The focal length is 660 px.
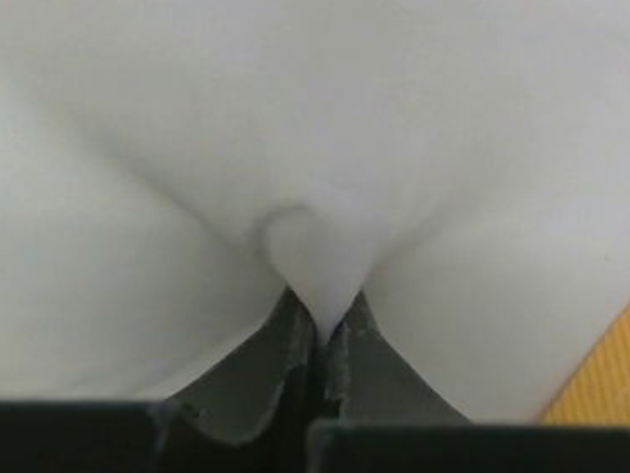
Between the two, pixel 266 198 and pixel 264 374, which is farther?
pixel 266 198

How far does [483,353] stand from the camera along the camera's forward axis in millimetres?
165

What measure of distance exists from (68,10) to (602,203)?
0.136 metres

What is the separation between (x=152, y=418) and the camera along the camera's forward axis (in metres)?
0.036

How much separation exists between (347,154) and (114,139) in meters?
0.053

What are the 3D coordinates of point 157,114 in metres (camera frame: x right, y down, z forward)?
(-0.034, -0.027, 0.147)

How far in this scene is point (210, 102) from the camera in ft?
0.483

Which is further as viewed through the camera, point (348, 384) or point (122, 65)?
point (122, 65)

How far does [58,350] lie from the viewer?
0.515 ft

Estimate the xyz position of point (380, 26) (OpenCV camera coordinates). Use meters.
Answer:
(0.016, -0.050, 0.156)

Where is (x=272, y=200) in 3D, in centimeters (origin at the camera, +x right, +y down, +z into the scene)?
(-0.9, -0.8, 14.9)

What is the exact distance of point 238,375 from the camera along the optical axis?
9.1cm

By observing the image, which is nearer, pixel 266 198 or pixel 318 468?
pixel 318 468

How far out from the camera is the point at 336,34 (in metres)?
0.153

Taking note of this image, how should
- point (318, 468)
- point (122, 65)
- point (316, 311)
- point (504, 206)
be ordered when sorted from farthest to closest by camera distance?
point (504, 206) → point (122, 65) → point (316, 311) → point (318, 468)

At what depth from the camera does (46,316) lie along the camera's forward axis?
0.154 meters

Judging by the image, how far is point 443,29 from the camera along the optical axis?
6.27 inches

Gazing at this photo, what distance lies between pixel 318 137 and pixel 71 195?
0.056 metres

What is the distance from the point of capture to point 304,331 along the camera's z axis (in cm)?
11.0

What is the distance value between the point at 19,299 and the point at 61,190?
0.089ft

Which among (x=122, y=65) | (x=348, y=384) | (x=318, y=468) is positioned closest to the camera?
(x=318, y=468)

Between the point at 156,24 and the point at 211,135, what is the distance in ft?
0.088

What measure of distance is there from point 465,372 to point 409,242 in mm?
36
